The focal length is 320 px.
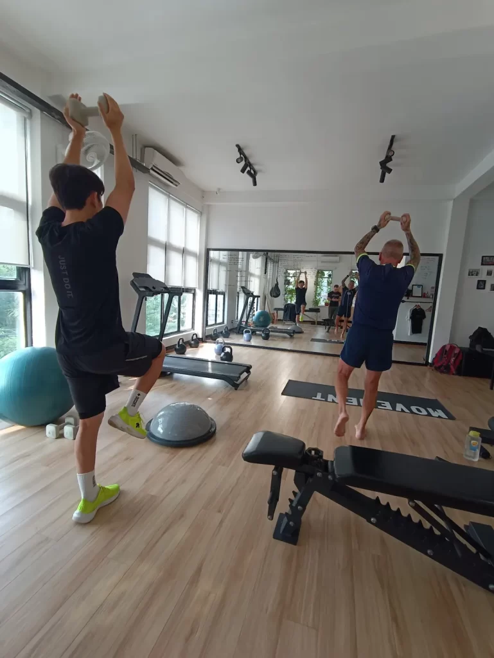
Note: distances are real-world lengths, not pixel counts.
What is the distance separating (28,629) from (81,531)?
1.35ft

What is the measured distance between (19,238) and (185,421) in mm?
2129

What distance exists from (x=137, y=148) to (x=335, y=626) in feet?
15.6

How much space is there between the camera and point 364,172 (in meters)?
4.68

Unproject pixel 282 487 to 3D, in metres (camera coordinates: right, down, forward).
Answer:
(0.20, 0.91, 1.83)

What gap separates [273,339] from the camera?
706 centimetres

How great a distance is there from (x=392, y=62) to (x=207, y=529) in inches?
121

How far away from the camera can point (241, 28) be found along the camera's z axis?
7.39ft

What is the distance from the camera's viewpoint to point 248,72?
93.9 inches

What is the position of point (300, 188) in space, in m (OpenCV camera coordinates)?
(0.94, -2.44, 5.52)

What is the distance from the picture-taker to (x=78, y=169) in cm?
121

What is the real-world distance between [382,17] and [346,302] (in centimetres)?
558

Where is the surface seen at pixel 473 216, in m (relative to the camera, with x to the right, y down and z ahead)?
(3.61, -1.79, 5.08)

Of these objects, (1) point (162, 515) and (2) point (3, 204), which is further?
(2) point (3, 204)

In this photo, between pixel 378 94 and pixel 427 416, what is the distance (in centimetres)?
300

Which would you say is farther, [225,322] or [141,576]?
[225,322]

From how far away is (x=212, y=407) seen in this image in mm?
3021

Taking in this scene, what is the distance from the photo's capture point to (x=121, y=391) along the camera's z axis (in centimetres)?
327

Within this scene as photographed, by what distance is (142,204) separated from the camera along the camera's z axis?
421 cm

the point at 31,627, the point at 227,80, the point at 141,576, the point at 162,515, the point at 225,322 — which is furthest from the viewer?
the point at 225,322

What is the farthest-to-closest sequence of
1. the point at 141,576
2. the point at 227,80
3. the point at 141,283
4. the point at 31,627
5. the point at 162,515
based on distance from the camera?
the point at 141,283, the point at 227,80, the point at 162,515, the point at 141,576, the point at 31,627

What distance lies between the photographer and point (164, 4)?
6.89 feet

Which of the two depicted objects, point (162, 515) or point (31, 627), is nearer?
point (31, 627)
